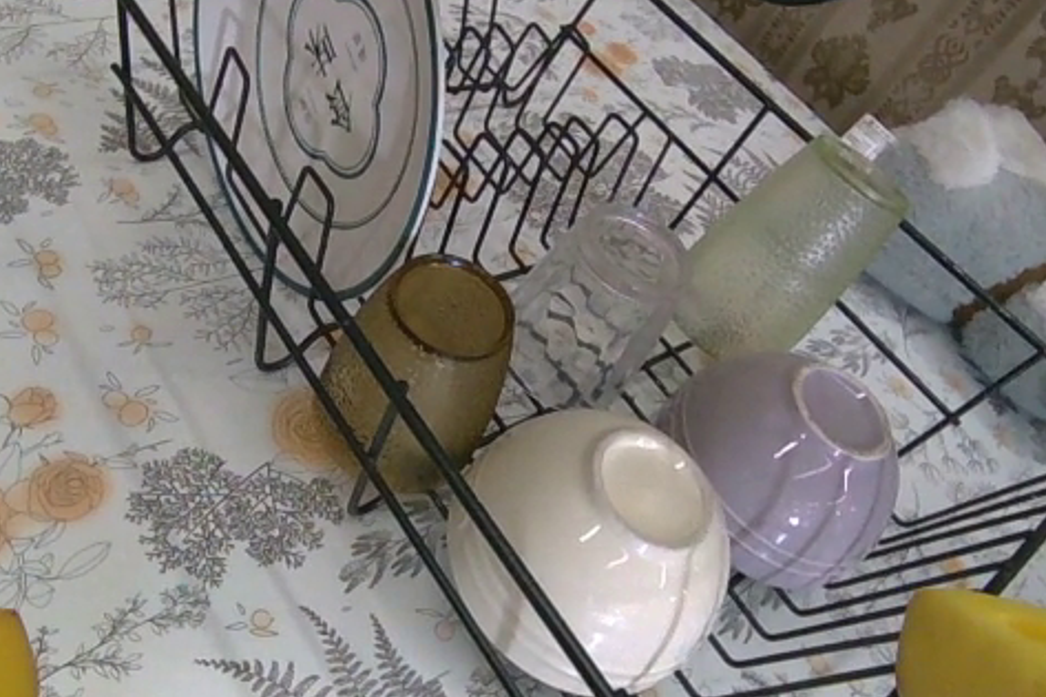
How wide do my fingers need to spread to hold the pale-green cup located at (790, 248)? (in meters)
0.071 meters
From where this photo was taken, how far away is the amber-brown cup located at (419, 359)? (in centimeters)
29.5 centimeters
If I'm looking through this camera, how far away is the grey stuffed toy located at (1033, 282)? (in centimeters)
55.6 centimeters
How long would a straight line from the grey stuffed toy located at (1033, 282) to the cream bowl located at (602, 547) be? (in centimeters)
43.4 centimeters
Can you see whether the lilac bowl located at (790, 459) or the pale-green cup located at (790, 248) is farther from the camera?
the pale-green cup
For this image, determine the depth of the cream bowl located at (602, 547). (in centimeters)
29.5 centimeters
